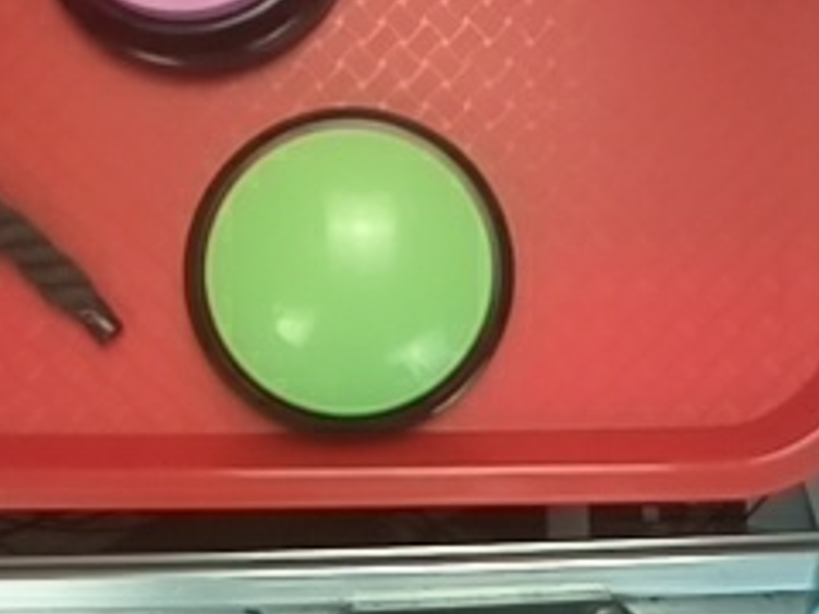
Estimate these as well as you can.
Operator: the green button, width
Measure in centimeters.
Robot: Somewhere near 7.8 cm.
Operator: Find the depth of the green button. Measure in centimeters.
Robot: About 27.1 cm.
